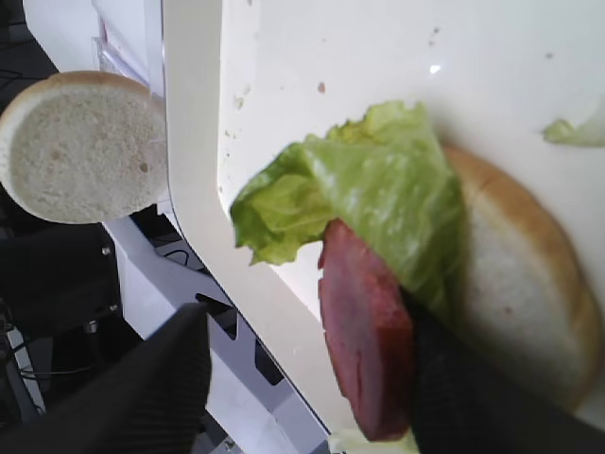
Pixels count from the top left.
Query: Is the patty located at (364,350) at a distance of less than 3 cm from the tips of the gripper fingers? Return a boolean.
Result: true
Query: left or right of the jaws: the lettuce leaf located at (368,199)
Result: right
